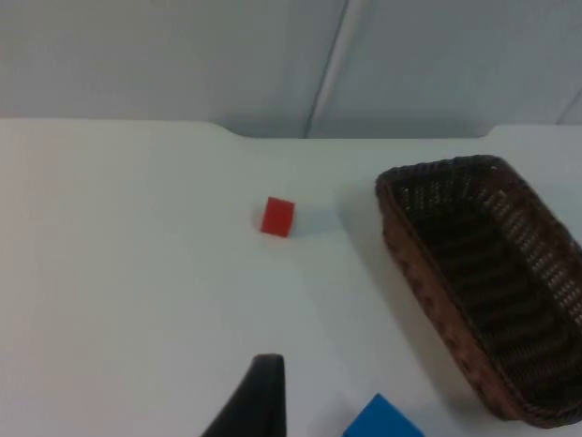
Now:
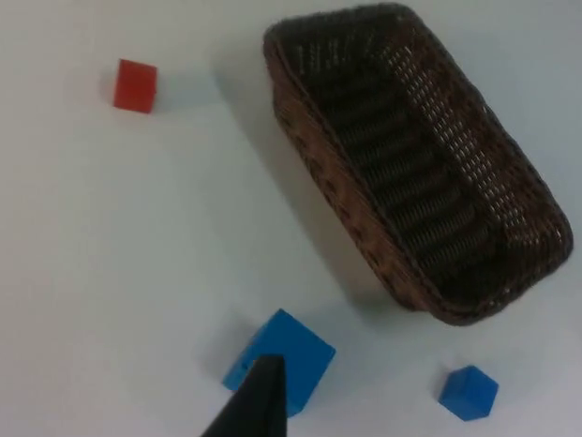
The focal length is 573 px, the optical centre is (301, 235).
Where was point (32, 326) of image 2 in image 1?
[188, 390]
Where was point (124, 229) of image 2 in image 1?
[259, 323]
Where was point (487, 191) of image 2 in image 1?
[578, 316]
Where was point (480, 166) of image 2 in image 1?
[570, 293]
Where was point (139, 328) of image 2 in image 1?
hidden
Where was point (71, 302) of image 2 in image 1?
[217, 375]
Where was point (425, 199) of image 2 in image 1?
[517, 319]
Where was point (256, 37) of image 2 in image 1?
[371, 182]
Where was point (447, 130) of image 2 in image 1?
[538, 261]
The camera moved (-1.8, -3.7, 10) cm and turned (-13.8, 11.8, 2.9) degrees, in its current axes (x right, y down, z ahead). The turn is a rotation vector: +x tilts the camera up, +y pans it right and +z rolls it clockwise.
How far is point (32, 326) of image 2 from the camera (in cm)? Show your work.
Same point in image 1: (188, 390)
Lens distortion: small
Corrected for the turn = (188, 390) rotated by (13.8, -11.8, -2.9) degrees = (70, 262)
Parallax in y = 262 − 326 = -64 px
Pixels from centre = 262 − 235 = 27 px
Depth = (focal length × move down − pixels from centre × move ahead) ÷ parallax = (573 × (-3.7) − 27 × 10) ÷ (-64) = (-2120.1 − 270) ÷ (-64) = -2390.1 ÷ (-64) = 37.3 cm
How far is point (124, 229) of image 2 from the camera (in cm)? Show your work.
Same point in image 1: (259, 323)
Lens distortion: small
Corrected for the turn = (259, 323) rotated by (13.8, -11.8, -2.9) degrees = (138, 190)
Parallax in y = 190 − 229 = -39 px
Pixels from centre = 190 − 235 = -45 px
Depth = (focal length × move down − pixels from centre × move ahead) ÷ parallax = (573 × (-3.7) − (-45) × 10) ÷ (-39) = (-2120.1 − (-450)) ÷ (-39) = -1670.1 ÷ (-39) = 42.8 cm
